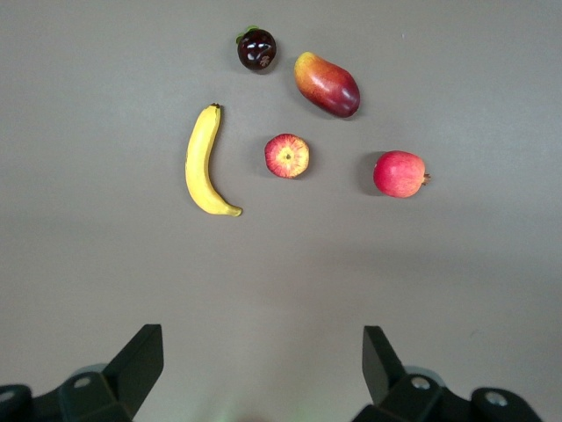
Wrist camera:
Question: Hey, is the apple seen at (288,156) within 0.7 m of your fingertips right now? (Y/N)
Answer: Y

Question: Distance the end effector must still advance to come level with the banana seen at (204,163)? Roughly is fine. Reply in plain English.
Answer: Counting only the direction the gripper points, the banana seen at (204,163) is ahead of the jaw tips by 42 cm.

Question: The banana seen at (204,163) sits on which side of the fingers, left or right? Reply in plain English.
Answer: To grasp the banana seen at (204,163), the jaws have to slide left.

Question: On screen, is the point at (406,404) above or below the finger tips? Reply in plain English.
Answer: In the picture, the point at (406,404) is below the finger tips.

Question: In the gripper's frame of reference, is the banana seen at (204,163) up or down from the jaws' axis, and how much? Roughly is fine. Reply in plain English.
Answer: For the arm to point straight at the banana seen at (204,163), its up/down shift in the gripper frame is 11 cm up.

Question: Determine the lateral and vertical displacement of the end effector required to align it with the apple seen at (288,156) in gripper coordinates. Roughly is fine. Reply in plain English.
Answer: To line the gripper up with the apple seen at (288,156) in its own frame, it should move 2 cm right and 12 cm up.

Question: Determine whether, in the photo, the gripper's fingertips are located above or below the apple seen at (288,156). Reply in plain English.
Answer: In the photo, the gripper's fingertips are below the apple seen at (288,156).

